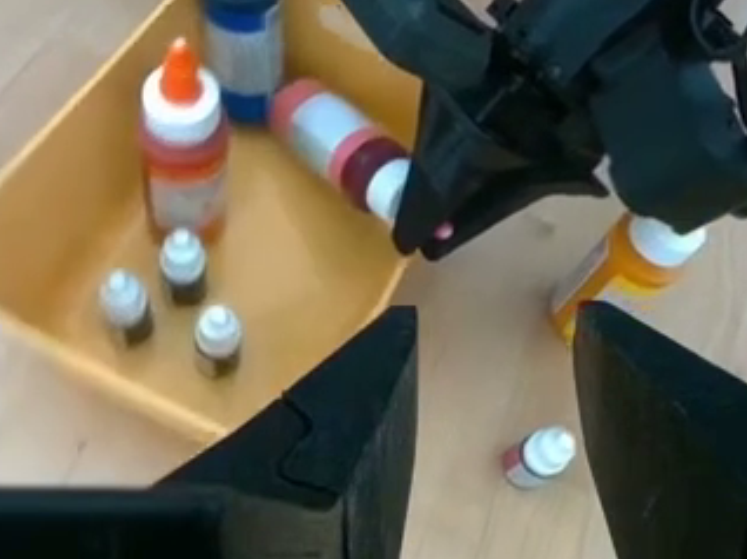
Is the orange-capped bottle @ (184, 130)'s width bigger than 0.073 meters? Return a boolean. false
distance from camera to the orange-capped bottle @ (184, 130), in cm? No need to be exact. 28 centimeters
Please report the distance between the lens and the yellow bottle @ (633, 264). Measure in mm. 320 millimeters
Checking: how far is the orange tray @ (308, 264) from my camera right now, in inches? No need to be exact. 14 inches
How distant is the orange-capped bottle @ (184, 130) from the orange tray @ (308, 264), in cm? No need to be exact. 10 centimeters
